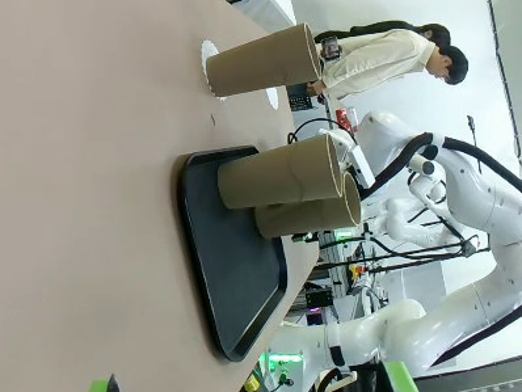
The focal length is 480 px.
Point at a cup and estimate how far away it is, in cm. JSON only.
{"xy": [281, 59], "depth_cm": 63.6}
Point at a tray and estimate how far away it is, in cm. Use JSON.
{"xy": [240, 266], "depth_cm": 66.4}
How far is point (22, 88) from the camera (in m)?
0.312
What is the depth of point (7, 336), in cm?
25.9
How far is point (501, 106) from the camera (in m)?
3.304
